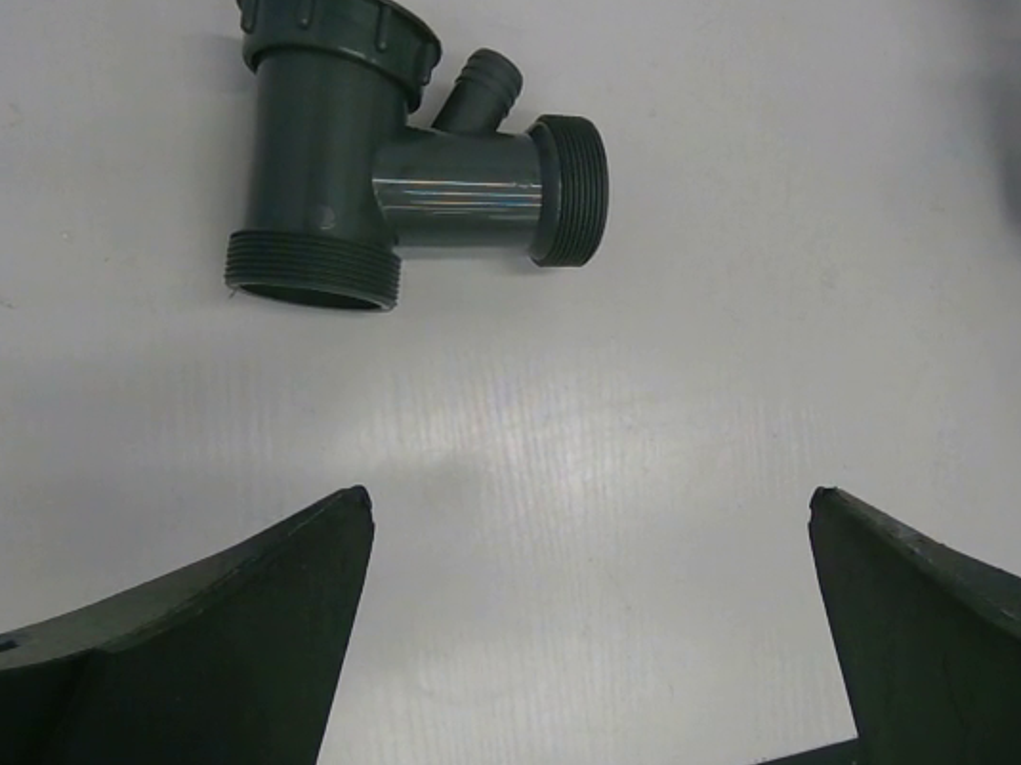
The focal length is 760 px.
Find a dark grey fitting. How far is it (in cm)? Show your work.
Position in the image: (354, 186)
Endpoints: (256, 138), (603, 152)
Apparent size = sqrt((603 - 256)^2 + (152 - 138)^2) = 347 px
Real size: about 11.7 cm
Distance = focal length * real size / apparent size = 760 * 11.7 / 347 = 25.6 cm
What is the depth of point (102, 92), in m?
0.268
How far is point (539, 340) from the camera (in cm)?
31.9
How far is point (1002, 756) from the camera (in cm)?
8.0
